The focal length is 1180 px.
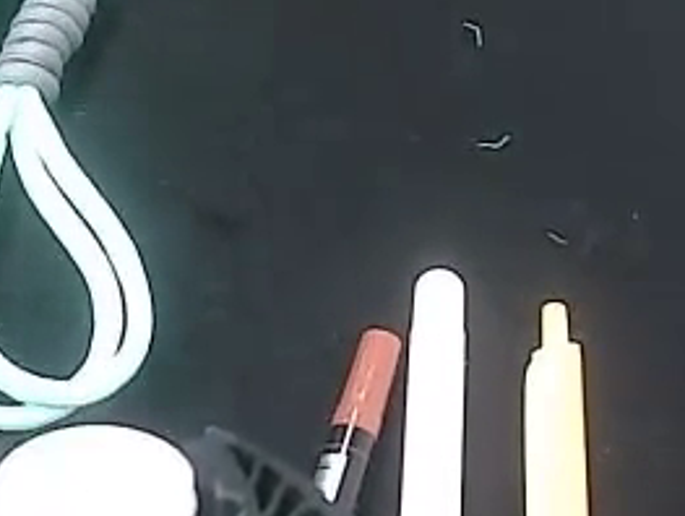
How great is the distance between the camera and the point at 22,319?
25.7cm

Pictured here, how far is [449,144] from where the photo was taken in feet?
1.025

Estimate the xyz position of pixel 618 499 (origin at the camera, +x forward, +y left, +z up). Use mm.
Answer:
(270, -60, -53)

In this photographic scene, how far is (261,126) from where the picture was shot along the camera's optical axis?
0.991 feet

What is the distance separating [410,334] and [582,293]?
46 mm

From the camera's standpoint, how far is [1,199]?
27.1cm

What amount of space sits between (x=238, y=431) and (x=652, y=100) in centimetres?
15.4

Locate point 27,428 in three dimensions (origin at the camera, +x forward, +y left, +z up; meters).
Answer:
(0.243, 0.066, -0.036)

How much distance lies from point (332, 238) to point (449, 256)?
2.9 cm

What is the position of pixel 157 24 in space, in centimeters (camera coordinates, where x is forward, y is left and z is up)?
(31.2, 4.9, 6.2)

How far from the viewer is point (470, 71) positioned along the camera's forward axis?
32.7 cm

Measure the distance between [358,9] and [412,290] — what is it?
0.089 meters

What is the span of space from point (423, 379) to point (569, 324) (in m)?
0.042

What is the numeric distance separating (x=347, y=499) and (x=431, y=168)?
0.096m

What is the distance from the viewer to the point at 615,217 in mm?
311

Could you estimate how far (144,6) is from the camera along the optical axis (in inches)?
12.38

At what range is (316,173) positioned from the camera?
0.298 meters

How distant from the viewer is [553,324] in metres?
0.288
